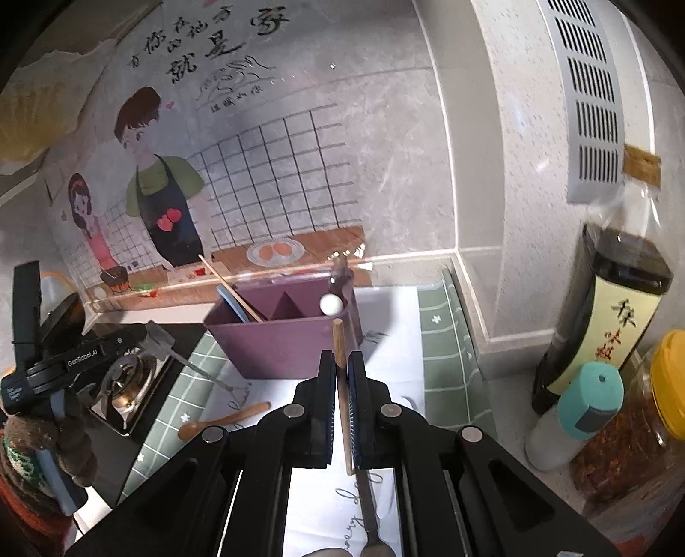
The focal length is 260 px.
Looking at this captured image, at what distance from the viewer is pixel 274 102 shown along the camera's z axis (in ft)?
0.991

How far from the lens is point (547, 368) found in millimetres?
202

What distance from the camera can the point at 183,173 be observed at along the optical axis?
38.5cm

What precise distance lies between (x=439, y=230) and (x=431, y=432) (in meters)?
0.373

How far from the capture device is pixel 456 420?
0.236m

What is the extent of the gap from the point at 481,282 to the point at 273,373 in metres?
0.285

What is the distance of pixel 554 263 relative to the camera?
18.0 centimetres

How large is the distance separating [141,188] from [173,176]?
114 mm

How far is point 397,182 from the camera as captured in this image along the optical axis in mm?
355

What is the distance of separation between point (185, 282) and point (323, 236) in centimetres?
37.0

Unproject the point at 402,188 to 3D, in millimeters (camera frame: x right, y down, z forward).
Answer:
(89, -151, 359)

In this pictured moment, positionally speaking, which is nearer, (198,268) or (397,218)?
(397,218)

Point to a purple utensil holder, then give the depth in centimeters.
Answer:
(291, 338), 28.4 centimeters

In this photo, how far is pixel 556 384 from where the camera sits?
0.174 m

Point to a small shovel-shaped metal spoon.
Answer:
[190, 364]

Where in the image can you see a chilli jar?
(633,428)

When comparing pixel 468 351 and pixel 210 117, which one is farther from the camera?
pixel 210 117

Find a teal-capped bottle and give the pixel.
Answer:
(573, 411)

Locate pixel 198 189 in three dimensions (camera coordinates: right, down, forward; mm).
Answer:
(-261, -186, 403)

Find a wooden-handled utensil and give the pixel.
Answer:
[338, 342]

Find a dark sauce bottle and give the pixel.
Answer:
(599, 308)

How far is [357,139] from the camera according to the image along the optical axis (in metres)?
0.325
